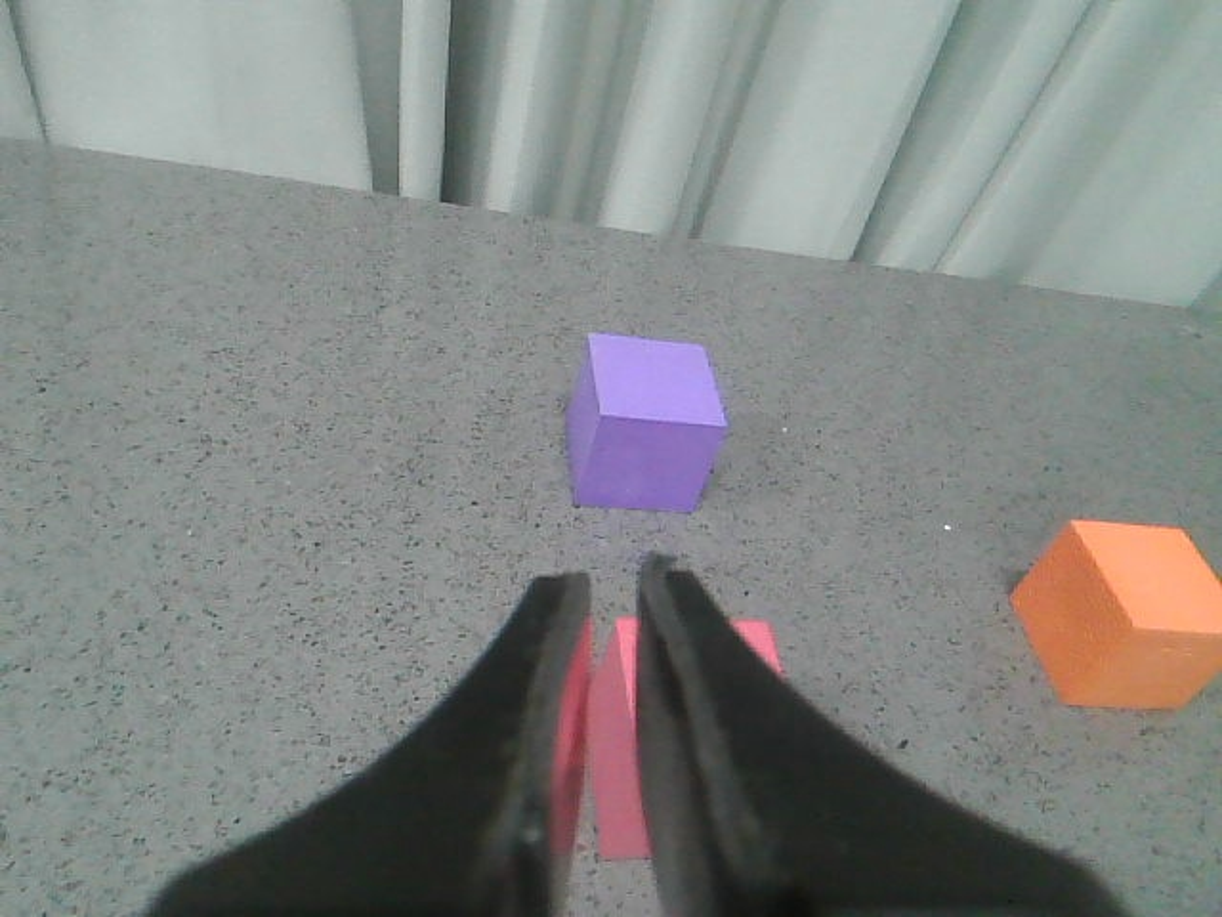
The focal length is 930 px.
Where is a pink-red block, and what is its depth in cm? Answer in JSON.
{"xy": [613, 692], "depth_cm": 33.1}
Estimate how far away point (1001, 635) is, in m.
0.450
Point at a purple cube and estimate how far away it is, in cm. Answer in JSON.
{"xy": [646, 419], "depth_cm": 42.0}
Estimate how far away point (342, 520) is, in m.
0.416
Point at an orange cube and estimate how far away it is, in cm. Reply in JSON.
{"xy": [1117, 606], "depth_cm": 39.8}
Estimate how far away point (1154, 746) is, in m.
0.420
